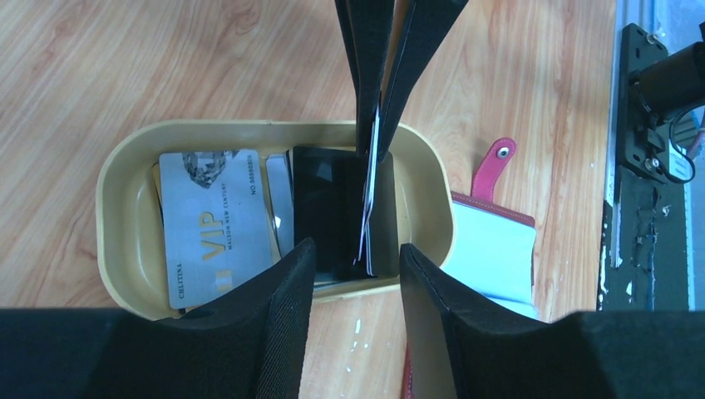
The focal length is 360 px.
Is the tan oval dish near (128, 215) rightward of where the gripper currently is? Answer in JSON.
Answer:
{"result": false}
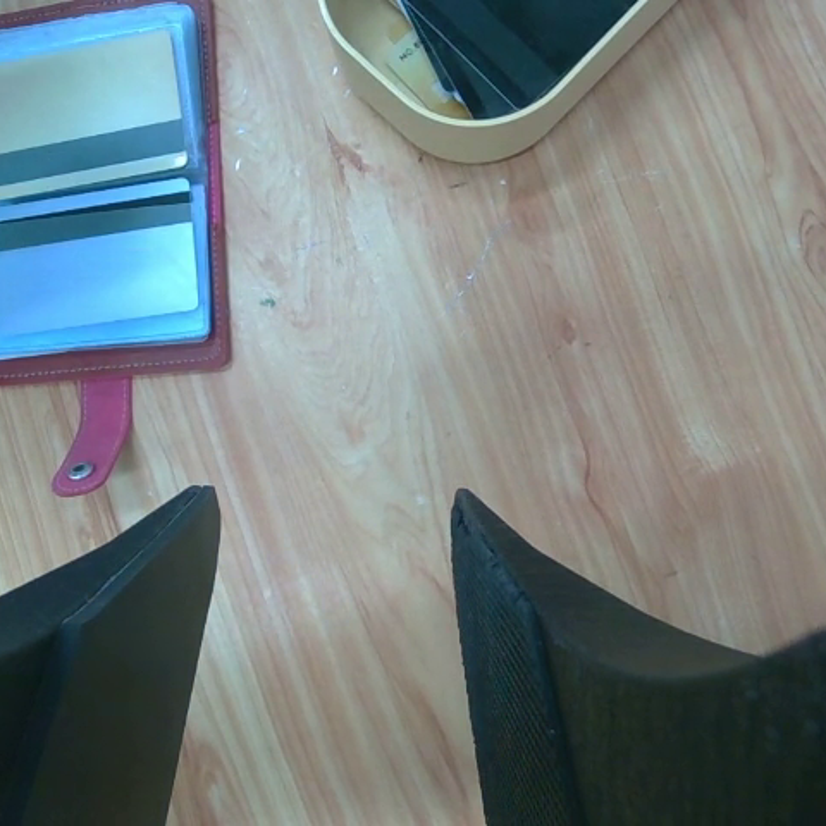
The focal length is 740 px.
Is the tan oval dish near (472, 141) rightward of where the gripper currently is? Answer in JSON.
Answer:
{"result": true}
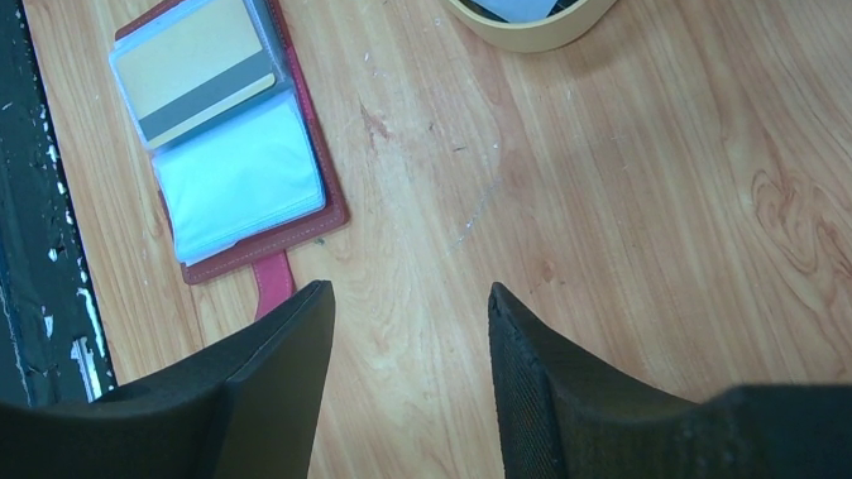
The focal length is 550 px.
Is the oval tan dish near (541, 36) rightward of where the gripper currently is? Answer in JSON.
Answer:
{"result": true}
